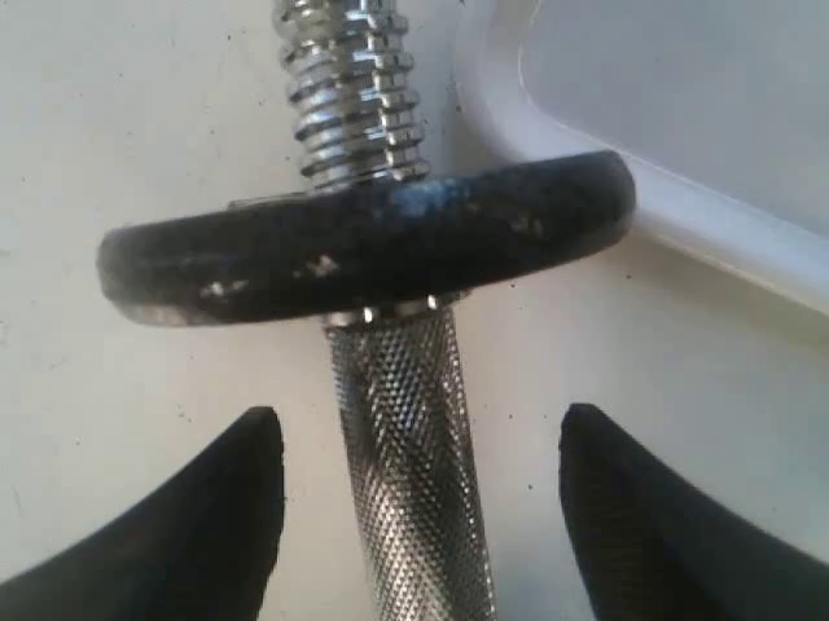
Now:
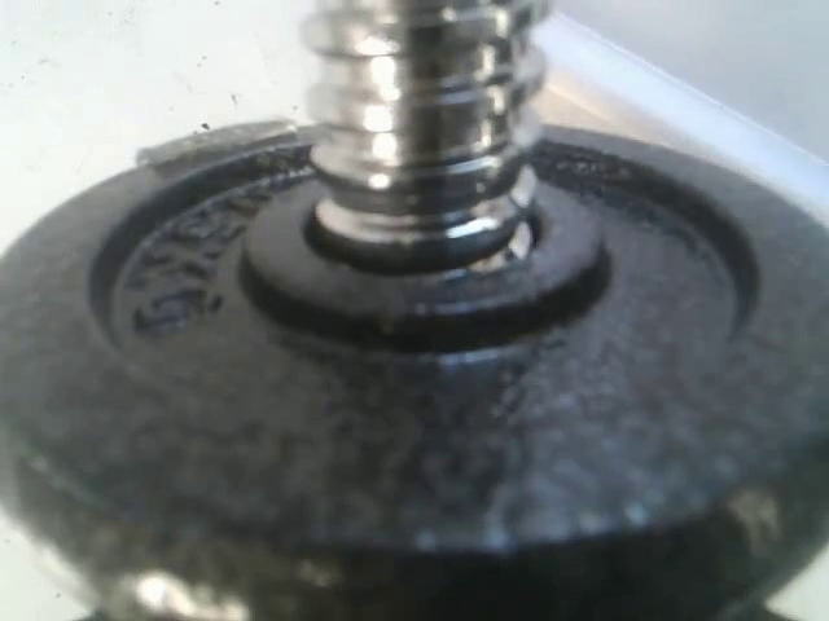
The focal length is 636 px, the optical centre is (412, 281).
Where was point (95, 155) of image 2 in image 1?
hidden
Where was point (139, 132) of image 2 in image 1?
hidden
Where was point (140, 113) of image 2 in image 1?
hidden
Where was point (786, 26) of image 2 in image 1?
out of view
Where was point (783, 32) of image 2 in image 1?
out of view
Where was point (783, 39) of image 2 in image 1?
out of view
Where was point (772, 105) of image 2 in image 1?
out of view
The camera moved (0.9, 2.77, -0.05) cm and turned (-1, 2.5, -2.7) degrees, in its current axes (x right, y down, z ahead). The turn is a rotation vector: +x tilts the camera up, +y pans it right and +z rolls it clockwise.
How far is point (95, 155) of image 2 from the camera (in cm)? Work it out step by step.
Same point in image 1: hidden, so can't triangulate
Depth by eye: about 16.4 cm
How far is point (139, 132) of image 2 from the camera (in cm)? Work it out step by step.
Same point in image 1: hidden, so can't triangulate
Depth by eye: about 16.4 cm
